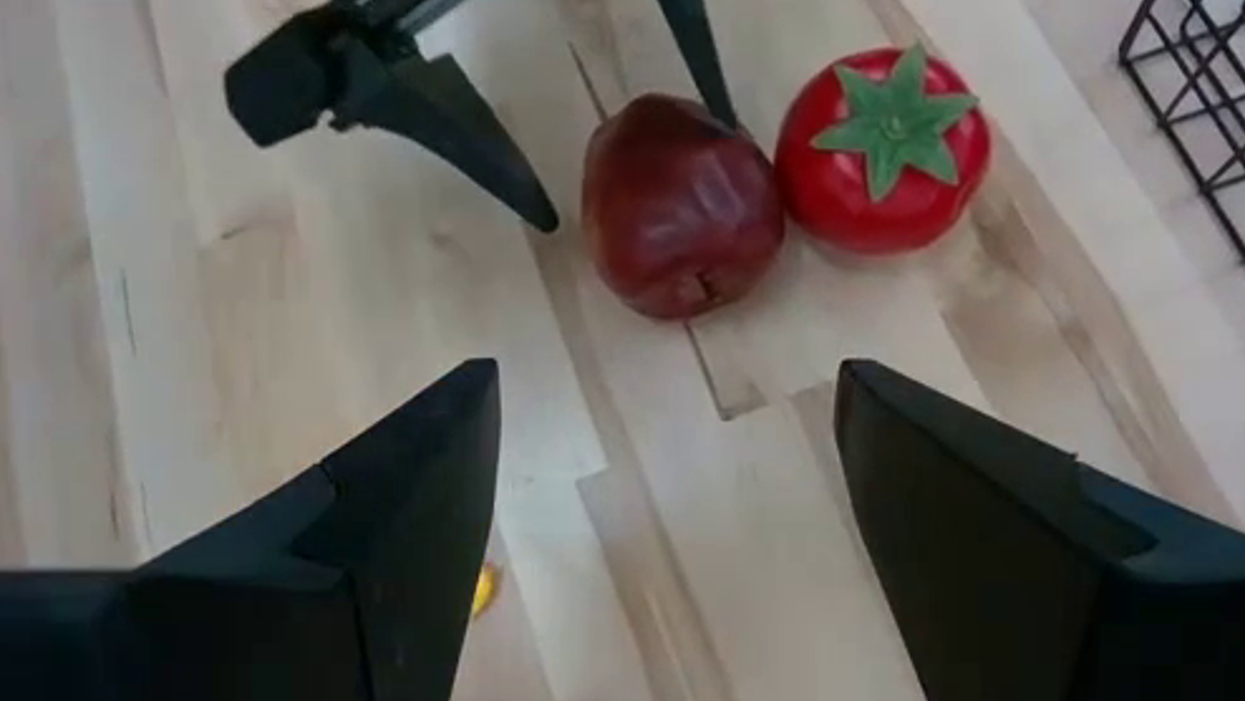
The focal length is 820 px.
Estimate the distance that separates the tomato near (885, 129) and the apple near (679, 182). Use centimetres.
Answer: 6.5 centimetres
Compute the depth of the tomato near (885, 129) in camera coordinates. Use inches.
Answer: 9.9 inches
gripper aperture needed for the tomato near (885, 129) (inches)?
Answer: 2.6 inches
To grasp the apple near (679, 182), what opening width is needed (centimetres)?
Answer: 6.4 centimetres
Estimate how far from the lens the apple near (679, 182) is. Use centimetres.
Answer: 25.7 centimetres
